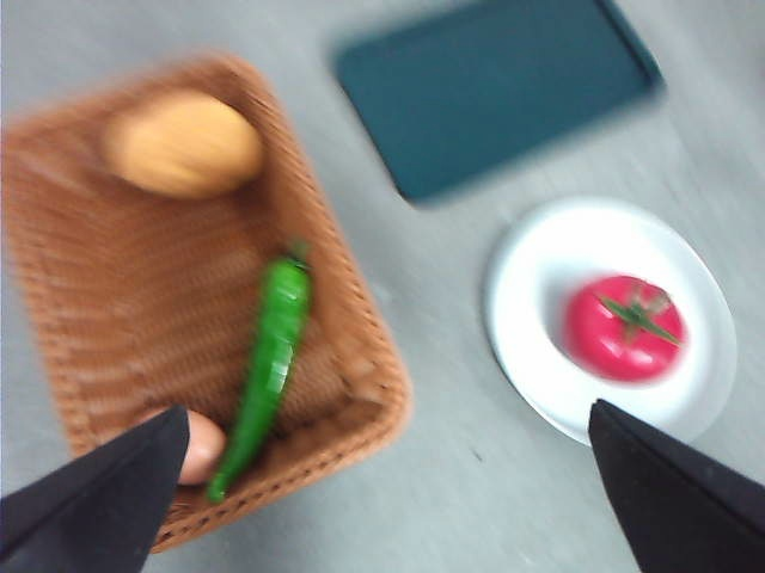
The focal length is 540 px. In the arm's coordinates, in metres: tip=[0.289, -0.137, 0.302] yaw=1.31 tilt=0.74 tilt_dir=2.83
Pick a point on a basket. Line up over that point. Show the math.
Basket: at (141, 281)
Spot straight below the gripper: (375, 479)
Gap right in the image: about -0.174 m
Gap up in the image: about 0.139 m
Image right, in the arm's axes = (cos(yaw), sin(yaw)) = (cos(1.31), sin(1.31)) = (0.258, 0.966)
Image up, in the arm's axes = (-sin(yaw), cos(yaw)) = (-0.966, 0.258)
Move = gap right * image right + gap up * image up = -0.174 * (0.258, 0.966) + 0.139 * (-0.966, 0.258) = (-0.179, -0.132) m
Goal = tip + move = (0.289, -0.137) + (-0.179, -0.132) = (0.110, -0.269) m
Distance to move = sqrt((-0.179)^2 + (-0.132)^2) = 0.222 m
Already lined up (within 0.02 m)? 0.222 >= 0.02, so no
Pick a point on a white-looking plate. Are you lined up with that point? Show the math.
White-looking plate: at (571, 241)
Spot straight below the gripper: (375, 479)
Gap right in the image: about 0.159 m
Gap up in the image: about 0.182 m
Image right, in the arm's axes = (cos(yaw), sin(yaw)) = (cos(1.31), sin(1.31)) = (0.258, 0.966)
Image up, in the arm's axes = (-sin(yaw), cos(yaw)) = (-0.966, 0.258)
Move = gap right * image right + gap up * image up = 0.159 * (0.258, 0.966) + 0.182 * (-0.966, 0.258) = (-0.135, 0.201) m
Goal = tip + move = (0.289, -0.137) + (-0.135, 0.201) = (0.154, 0.064) m
Distance to move = sqrt((-0.135)^2 + 0.201^2) = 0.242 m
Lined up (within 0.02 m)? 0.242 >= 0.02, so no
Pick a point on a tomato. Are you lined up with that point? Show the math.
Tomato: at (623, 325)
Spot straight below the gripper: (375, 479)
Gap right in the image: about 0.164 m
Gap up in the image: about 0.094 m
Image right, in the arm's axes = (cos(yaw), sin(yaw)) = (cos(1.31), sin(1.31)) = (0.258, 0.966)
Image up, in the arm's axes = (-sin(yaw), cos(yaw)) = (-0.966, 0.258)
Move = gap right * image right + gap up * image up = 0.164 * (0.258, 0.966) + 0.094 * (-0.966, 0.258) = (-0.048, 0.183) m
Goal = tip + move = (0.289, -0.137) + (-0.048, 0.183) = (0.241, 0.046) m
Distance to move = sqrt((-0.048)^2 + 0.183^2) = 0.189 m
Lined up (within 0.02 m)? 0.189 >= 0.02, so no
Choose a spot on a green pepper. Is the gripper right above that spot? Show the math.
Green pepper: at (288, 281)
Spot straight below the gripper: (375, 479)
Gap right in the image: about -0.061 m
Gap up in the image: about 0.128 m
Image right, in the arm's axes = (cos(yaw), sin(yaw)) = (cos(1.31), sin(1.31)) = (0.258, 0.966)
Image up, in the arm's axes = (-sin(yaw), cos(yaw)) = (-0.966, 0.258)
Move = gap right * image right + gap up * image up = -0.061 * (0.258, 0.966) + 0.128 * (-0.966, 0.258) = (-0.139, -0.026) m
Goal = tip + move = (0.289, -0.137) + (-0.139, -0.026) = (0.150, -0.163) m
Distance to move = sqrt((-0.139)^2 + (-0.026)^2) = 0.141 m
Lined up (within 0.02 m)? 0.141 >= 0.02, so no
